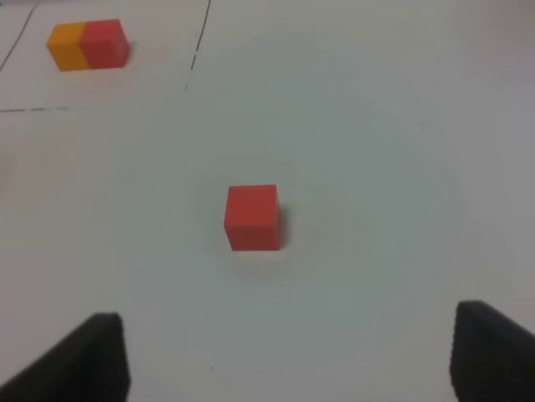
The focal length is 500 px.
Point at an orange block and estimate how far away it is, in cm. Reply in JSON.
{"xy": [63, 41], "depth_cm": 59.0}
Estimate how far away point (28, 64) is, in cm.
64.0
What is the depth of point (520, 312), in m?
0.362
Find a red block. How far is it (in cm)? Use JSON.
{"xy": [253, 211], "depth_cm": 39.8}
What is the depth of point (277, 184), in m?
0.466
